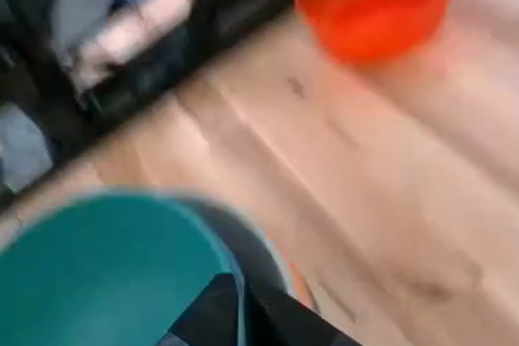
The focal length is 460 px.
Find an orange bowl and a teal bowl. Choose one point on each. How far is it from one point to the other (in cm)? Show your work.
Orange bowl: pixel (371, 0), depth ≈ 37.2 cm
Teal bowl: pixel (76, 298), depth ≈ 24.2 cm
Difference across the image ≈ 30.1 cm
Depth difference = 37.2 − 24.2 = 13.0 cm
Straight-line distance = √(difference across the image² + depth difference²) = √(30.1² + 13.0²) = 32.8 cm
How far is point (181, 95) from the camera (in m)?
0.436
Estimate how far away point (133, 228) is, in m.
0.224
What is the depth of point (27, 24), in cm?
32.9
